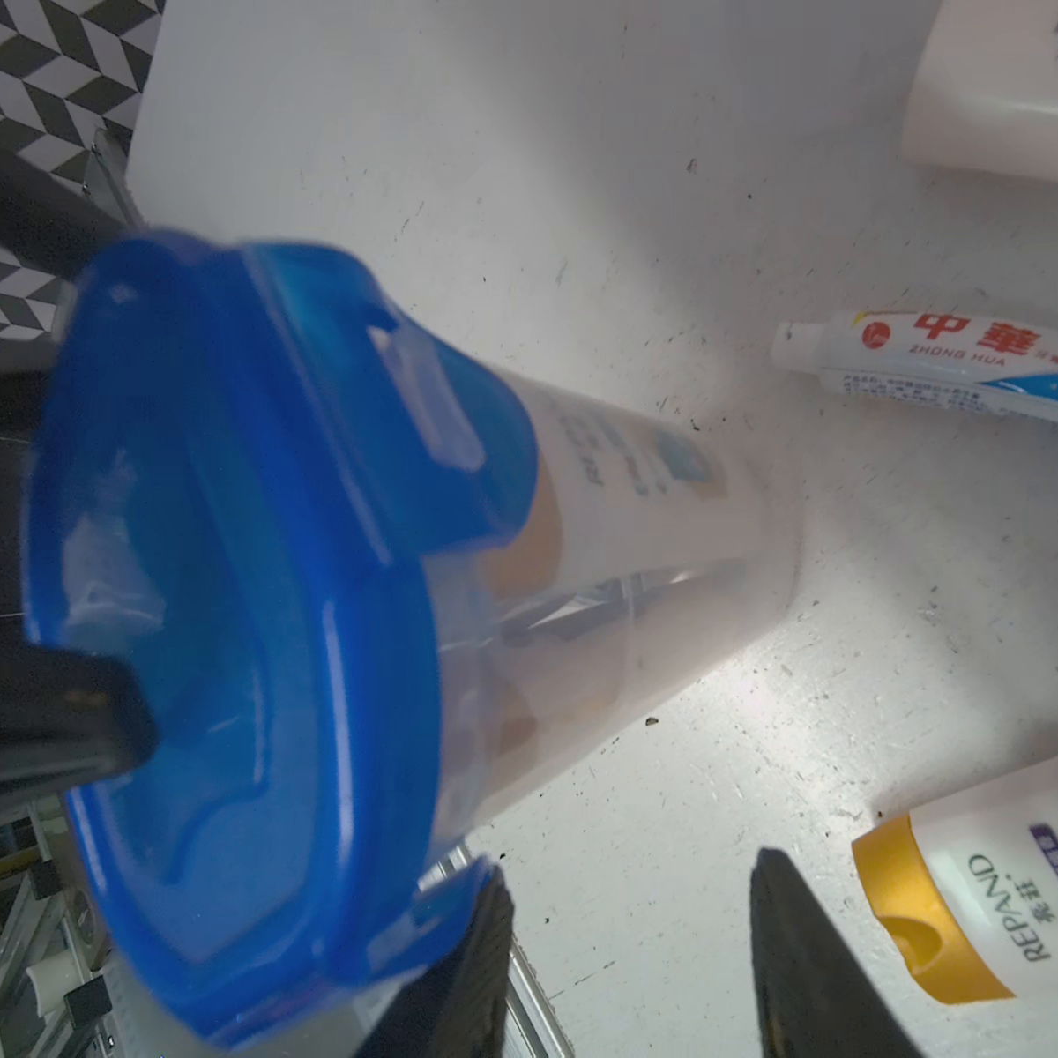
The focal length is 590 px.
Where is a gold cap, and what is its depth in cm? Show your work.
Position in the image: (905, 897)
Opposite edges: (894, 941), (949, 909)
Apparent size = √((949 − 894)² + (941 − 909)²) = 64 px
Physical size ≈ 1.6 cm
Distance from the camera = focal length × physical size / apparent size = 590 × 1.6 / 64 = 14.8 cm
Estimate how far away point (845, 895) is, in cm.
16.9
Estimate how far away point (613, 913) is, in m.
0.214
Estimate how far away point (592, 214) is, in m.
0.202
